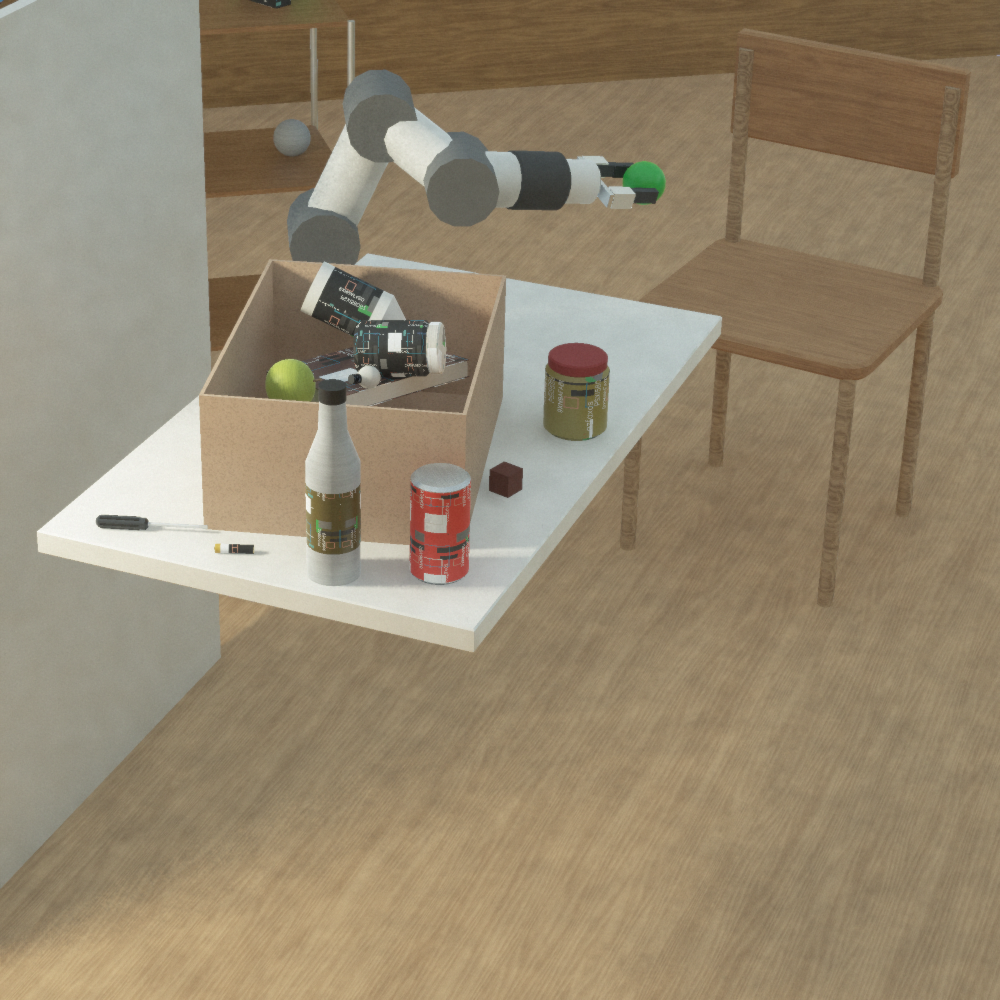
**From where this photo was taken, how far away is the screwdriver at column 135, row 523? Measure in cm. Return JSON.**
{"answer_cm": 275}

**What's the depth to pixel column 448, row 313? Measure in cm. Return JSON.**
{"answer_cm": 304}

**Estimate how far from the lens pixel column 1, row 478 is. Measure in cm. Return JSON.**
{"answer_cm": 318}

